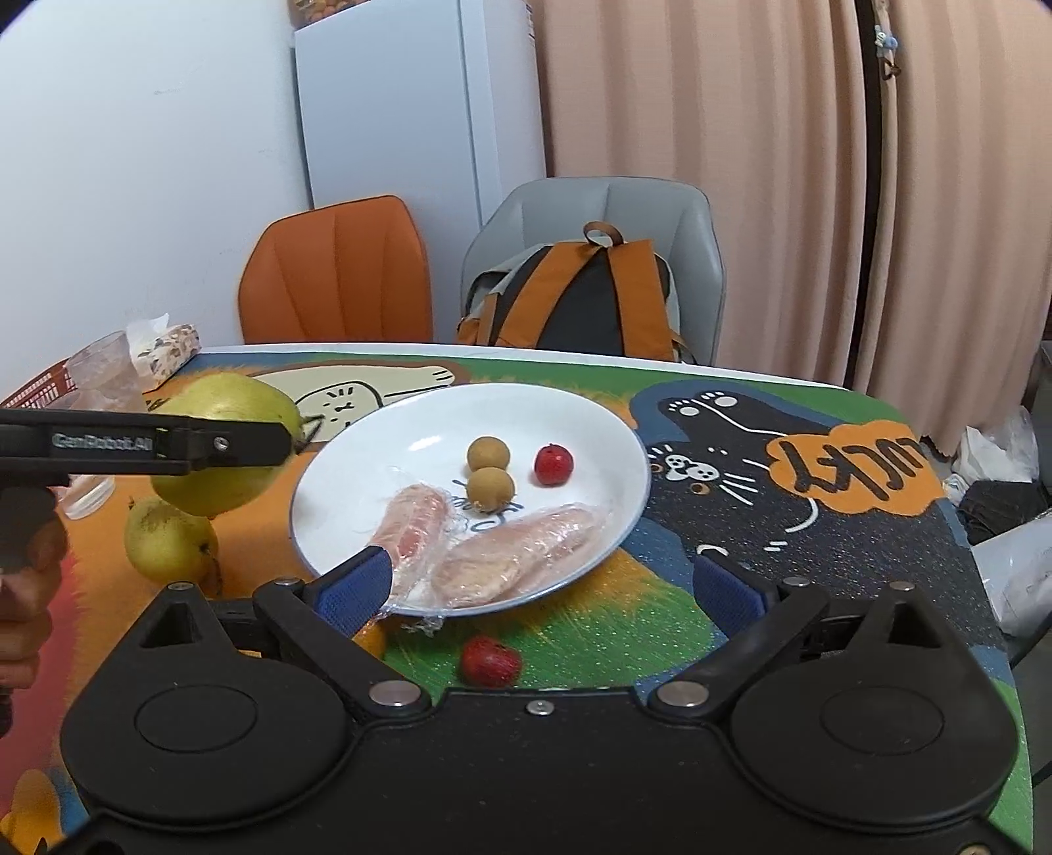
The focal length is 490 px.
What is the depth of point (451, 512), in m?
0.30
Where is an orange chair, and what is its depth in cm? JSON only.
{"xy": [335, 269], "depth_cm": 106.5}
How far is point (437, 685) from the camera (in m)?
0.20
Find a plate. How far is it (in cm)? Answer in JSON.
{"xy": [592, 421], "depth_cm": 32.1}
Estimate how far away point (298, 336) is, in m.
1.07
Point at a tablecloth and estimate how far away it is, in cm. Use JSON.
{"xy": [821, 560], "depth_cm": 24.3}
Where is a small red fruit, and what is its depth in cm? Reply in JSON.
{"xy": [554, 464], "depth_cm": 30.3}
